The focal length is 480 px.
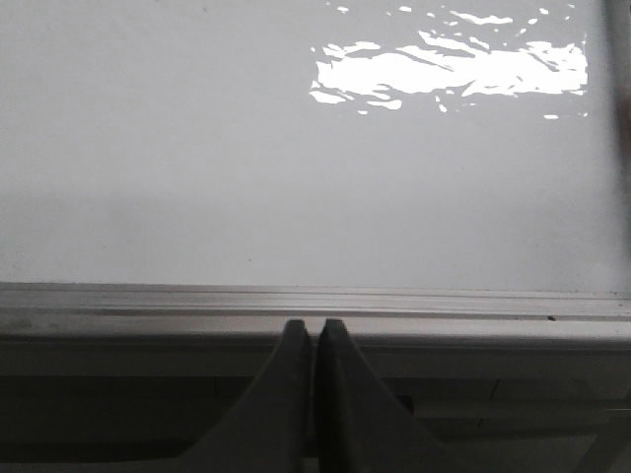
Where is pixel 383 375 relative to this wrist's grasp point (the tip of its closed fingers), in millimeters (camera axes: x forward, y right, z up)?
(55, 24, -23)

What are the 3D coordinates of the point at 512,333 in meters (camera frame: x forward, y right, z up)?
(0.178, 0.071, -0.042)

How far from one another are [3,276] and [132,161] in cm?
6.1

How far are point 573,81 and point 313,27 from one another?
0.347 feet

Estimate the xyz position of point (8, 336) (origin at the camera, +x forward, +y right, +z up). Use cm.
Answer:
(16.6, -10.4, -4.1)

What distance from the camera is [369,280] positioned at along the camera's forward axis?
0.18 meters

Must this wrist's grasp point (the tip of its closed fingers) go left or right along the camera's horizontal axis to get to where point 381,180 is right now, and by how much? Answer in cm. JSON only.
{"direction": "right", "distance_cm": 2.5}

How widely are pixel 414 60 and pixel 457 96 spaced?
0.073 ft

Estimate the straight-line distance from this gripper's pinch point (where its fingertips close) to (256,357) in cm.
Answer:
6.0

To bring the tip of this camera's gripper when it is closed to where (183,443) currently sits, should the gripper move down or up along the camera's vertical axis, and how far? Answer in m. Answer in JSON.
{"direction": "down", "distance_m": 0.064}

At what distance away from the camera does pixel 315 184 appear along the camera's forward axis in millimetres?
184

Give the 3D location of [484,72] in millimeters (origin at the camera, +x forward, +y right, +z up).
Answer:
(195, 67, 57)

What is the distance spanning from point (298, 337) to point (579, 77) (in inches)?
6.49

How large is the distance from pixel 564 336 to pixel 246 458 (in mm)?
151

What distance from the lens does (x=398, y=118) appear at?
0.19 metres

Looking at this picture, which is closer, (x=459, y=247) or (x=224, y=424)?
(x=224, y=424)

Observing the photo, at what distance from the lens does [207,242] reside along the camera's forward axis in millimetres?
180

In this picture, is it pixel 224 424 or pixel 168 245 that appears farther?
pixel 168 245

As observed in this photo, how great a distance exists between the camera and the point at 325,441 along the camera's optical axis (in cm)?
9.6

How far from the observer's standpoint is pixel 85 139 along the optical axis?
184 millimetres

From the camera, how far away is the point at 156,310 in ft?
0.57

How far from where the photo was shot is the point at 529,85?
7.65 inches

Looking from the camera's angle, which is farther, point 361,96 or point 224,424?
point 361,96

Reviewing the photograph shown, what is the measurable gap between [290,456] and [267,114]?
14.4 centimetres

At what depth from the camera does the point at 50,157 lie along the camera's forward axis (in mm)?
183
